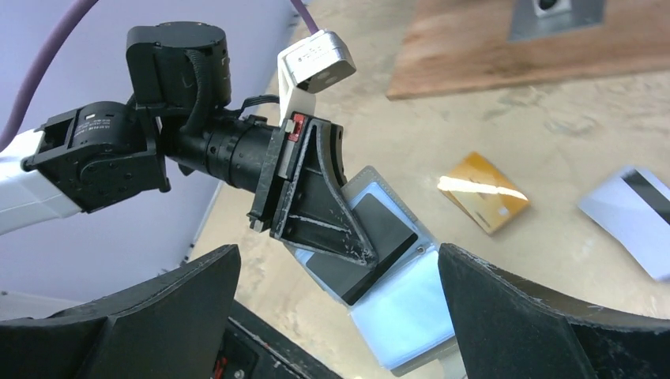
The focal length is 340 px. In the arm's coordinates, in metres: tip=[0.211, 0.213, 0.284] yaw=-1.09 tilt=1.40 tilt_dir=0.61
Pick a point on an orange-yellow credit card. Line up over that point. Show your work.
Orange-yellow credit card: at (476, 185)
Spot straight below the gripper: (505, 334)
Gap right in the image ≈ 0.010 m, after correcting for the viewing angle (in raw pixels, the point is left of the landing spot)
Gap up in the image ≈ 0.158 m
Image right, in the arm's axes = (cos(yaw), sin(yaw)) = (cos(-1.09), sin(-1.09)) = (0.462, -0.887)
Image up, in the arm's axes = (-sin(yaw), cos(yaw)) = (0.887, 0.462)
Move = gap right × image right + gap up × image up = 0.010 × (0.462, -0.887) + 0.158 × (0.887, 0.462) = (0.145, 0.064) m
New position = tip + move = (0.211, 0.213) + (0.145, 0.064) = (0.356, 0.277) m
Length of the move = √(0.145² + 0.064²) = 0.158 m
Lined up before the move (within 0.02 m)? 0.158 ≥ 0.02, so no
